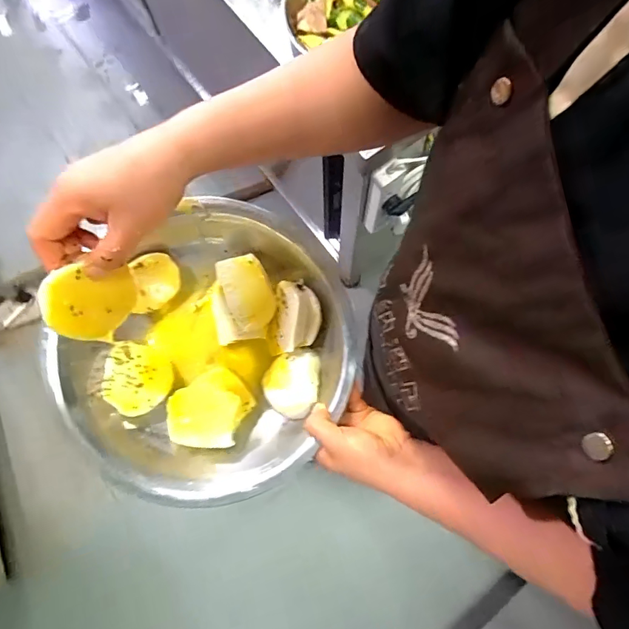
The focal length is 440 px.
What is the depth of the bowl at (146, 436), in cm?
43.3
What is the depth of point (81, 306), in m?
0.325
